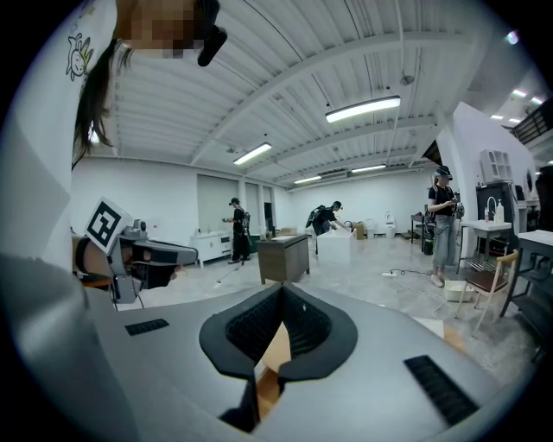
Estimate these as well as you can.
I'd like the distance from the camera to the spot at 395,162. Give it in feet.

12.4

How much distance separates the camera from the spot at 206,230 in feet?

11.7

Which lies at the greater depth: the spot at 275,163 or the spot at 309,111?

spot at 275,163

